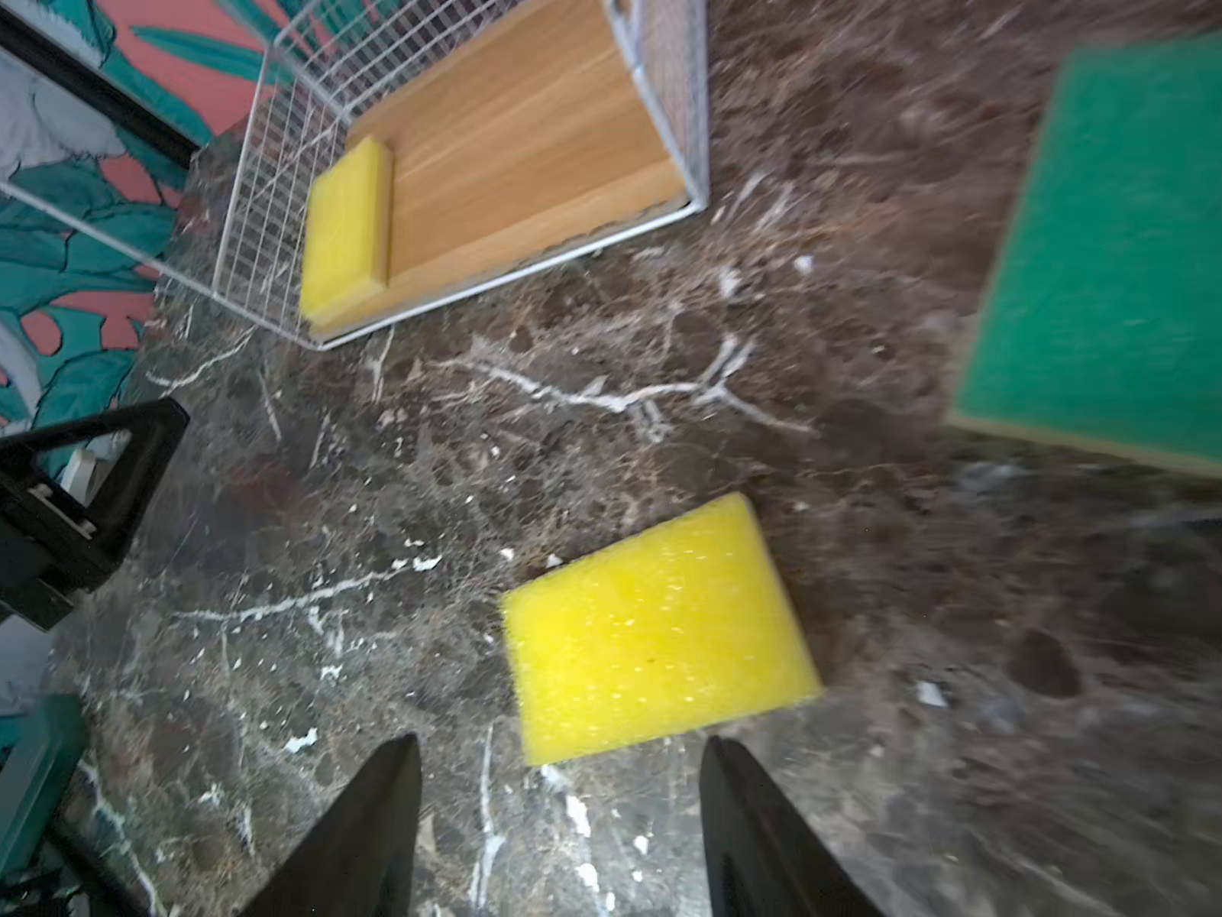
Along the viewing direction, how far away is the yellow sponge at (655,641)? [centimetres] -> 19.1 centimetres.
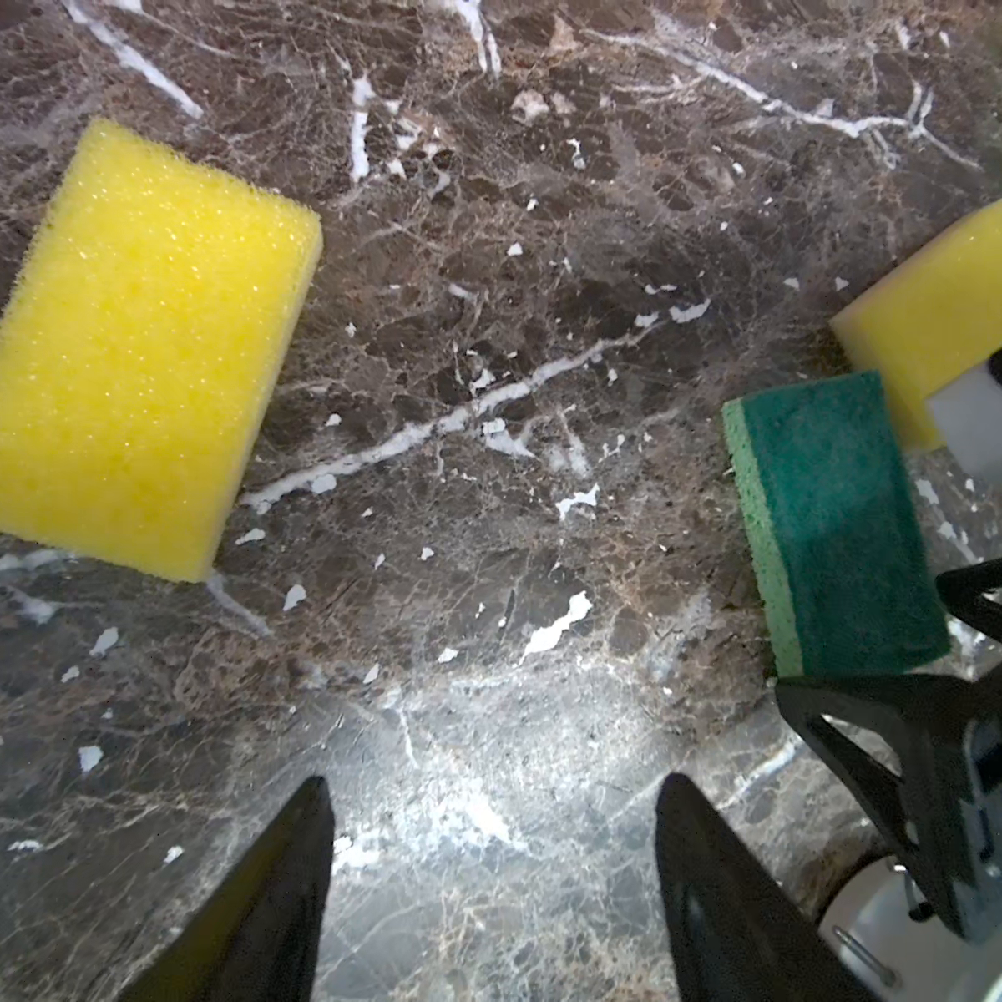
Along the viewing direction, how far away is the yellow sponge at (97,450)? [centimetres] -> 15.7 centimetres.
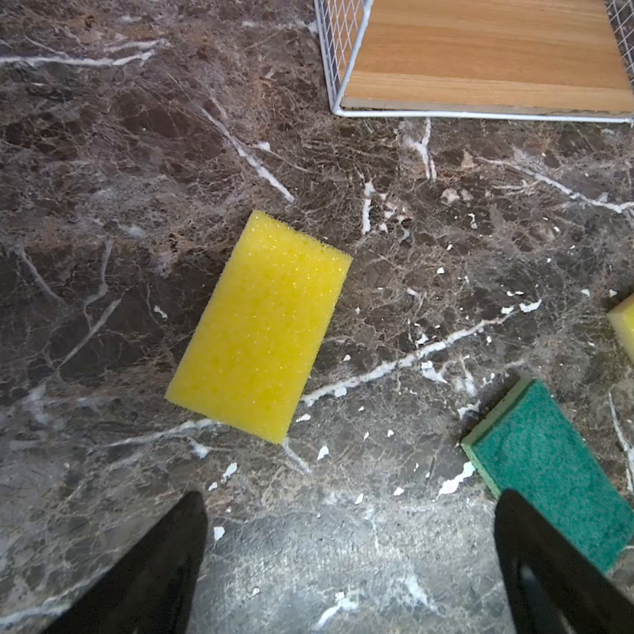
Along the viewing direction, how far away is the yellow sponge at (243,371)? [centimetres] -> 20.0 centimetres.
